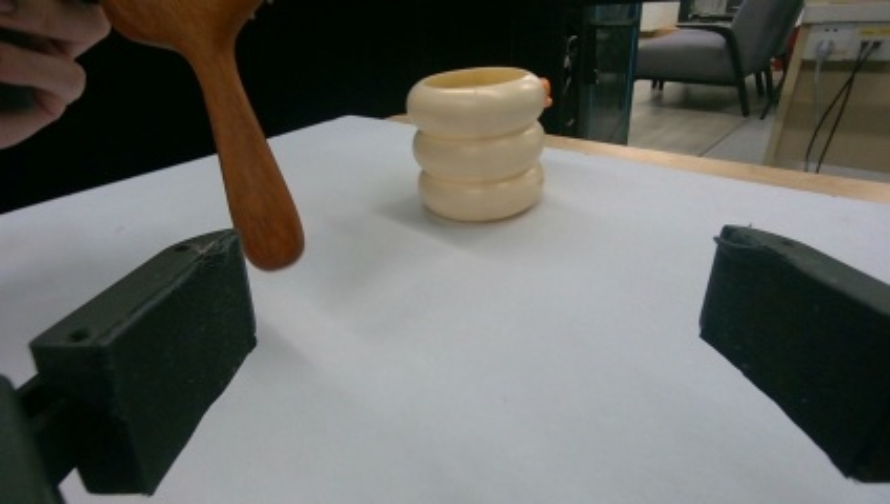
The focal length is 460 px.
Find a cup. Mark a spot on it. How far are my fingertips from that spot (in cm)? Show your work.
Where the fingertips would meet: at (480, 278), depth ~ 11.2 cm
Cup: at (479, 141), depth ~ 31.8 cm
Forward = object depth - fingertip depth = 31.8 - 11.2 = 20.6 cm
Right of the fingertips ~ 1.6 cm
Down from the fingertips ~ -8.3 cm
Straight-line distance = sqrt(forward**2 + right**2 + down**2) = sqrt(20.6**2 + 1.6**2 + (-8.3)**2) = 22.3 cm
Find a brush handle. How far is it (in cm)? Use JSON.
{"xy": [246, 177], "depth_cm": 20.1}
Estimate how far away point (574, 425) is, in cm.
18.7
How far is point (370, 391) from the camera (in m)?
0.213
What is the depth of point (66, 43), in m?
0.232
